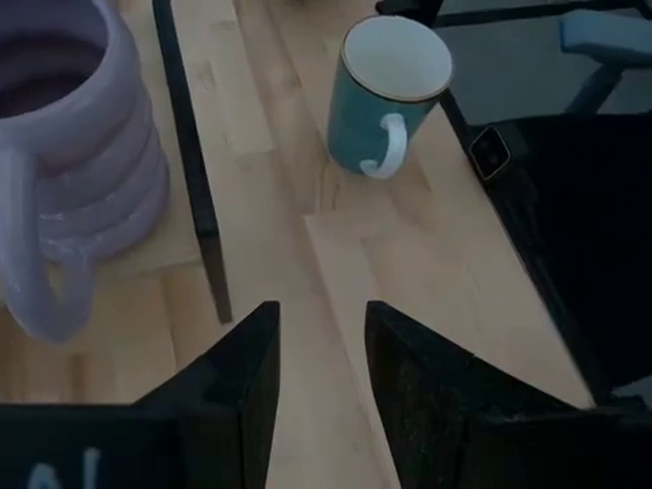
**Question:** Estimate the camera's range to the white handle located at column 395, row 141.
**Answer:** 353 millimetres

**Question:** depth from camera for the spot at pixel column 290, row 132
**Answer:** 461 millimetres

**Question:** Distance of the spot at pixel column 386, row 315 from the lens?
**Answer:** 96 millimetres

